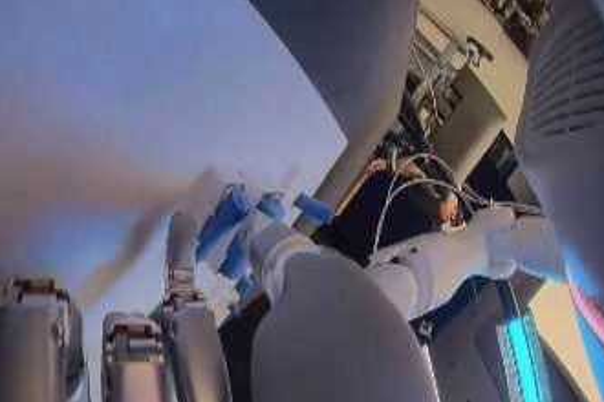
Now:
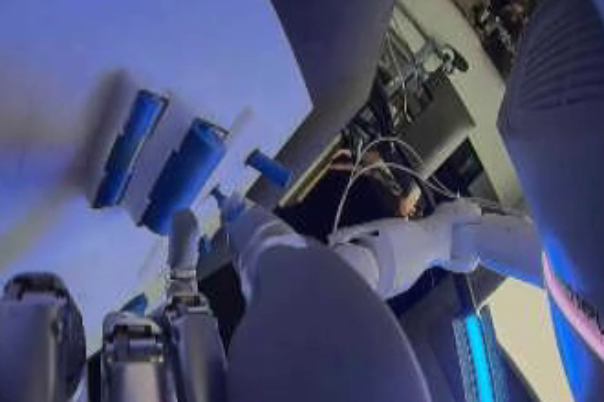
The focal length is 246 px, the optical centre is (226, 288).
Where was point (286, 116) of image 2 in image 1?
[324, 157]
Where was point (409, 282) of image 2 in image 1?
[449, 293]
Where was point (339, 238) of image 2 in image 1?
[380, 258]
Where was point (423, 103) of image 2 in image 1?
[453, 103]
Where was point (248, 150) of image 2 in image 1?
[295, 196]
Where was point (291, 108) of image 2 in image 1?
[329, 150]
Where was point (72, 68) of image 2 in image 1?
[175, 171]
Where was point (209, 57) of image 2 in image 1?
[266, 138]
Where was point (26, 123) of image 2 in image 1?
[142, 213]
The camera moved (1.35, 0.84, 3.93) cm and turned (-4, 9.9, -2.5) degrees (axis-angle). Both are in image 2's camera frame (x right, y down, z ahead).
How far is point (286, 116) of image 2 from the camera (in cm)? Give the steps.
Match in image 1: (324, 157)
Lens distortion: too large to triangulate
Depth: about 24.4 cm
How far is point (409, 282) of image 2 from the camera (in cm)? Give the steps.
Match in image 1: (449, 293)
Lens distortion: too large to triangulate
Depth: about 35.7 cm
